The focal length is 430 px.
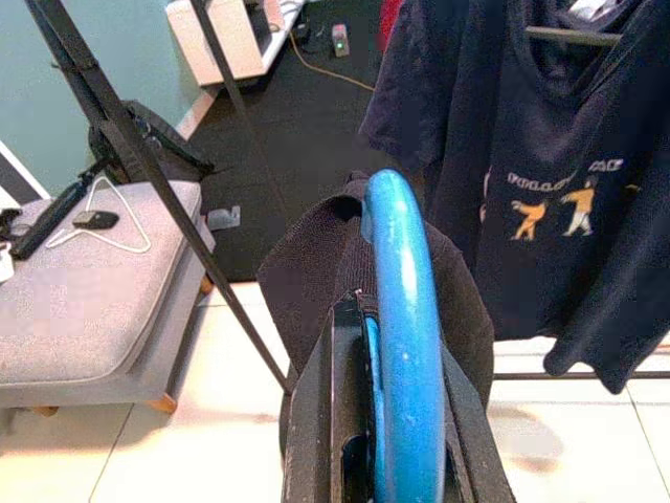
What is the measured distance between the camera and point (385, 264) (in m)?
0.07

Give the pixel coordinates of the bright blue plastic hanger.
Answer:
[403,345]

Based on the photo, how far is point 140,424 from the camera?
103.8 cm

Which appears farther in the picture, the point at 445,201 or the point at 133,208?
the point at 133,208

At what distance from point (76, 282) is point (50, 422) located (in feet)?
1.62

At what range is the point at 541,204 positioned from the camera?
46.4cm

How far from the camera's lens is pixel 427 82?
44.0 centimetres

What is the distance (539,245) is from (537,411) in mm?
521

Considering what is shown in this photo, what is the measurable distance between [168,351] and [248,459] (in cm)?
29.4

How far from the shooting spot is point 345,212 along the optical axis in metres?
0.15

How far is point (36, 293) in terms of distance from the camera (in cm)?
85.9

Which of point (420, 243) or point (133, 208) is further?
point (133, 208)

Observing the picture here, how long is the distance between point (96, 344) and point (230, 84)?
0.51m

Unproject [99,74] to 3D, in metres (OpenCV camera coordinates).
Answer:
(-0.224, -0.164, 0.401)

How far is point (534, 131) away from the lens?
1.361 ft

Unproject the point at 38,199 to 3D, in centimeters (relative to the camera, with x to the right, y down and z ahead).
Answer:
(-88.3, -14.0, 125.2)

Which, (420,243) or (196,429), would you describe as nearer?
(420,243)

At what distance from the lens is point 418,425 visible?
0.06 meters
